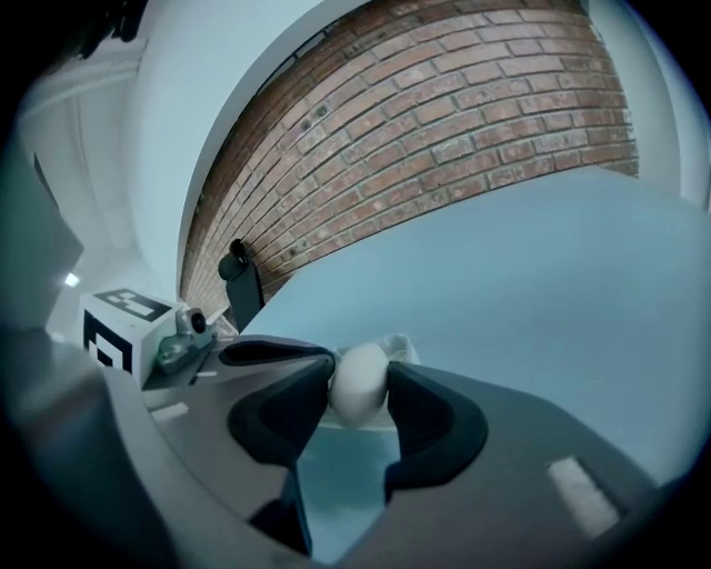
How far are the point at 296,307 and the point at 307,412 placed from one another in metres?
0.383

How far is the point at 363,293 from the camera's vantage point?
0.313 meters

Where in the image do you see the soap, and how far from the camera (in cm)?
(359, 382), 8.5 cm

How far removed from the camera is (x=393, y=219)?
523 mm

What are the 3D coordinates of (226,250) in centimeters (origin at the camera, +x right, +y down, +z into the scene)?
(-87.1, -18.5, 92.7)

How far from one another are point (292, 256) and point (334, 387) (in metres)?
0.754

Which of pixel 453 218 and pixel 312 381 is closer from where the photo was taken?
pixel 312 381

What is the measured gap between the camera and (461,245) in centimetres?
27.1

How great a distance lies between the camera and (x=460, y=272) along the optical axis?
222 millimetres

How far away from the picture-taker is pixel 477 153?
0.333 metres

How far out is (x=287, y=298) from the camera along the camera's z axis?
525mm

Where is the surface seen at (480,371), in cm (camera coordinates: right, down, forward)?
(10.4, 7.9, 11.4)

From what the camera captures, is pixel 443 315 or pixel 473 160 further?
pixel 473 160

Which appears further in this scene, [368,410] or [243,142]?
[243,142]

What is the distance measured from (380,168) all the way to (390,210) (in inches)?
5.24

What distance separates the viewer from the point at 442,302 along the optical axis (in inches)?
7.87

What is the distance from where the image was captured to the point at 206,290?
1.523m

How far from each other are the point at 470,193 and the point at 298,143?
0.564m
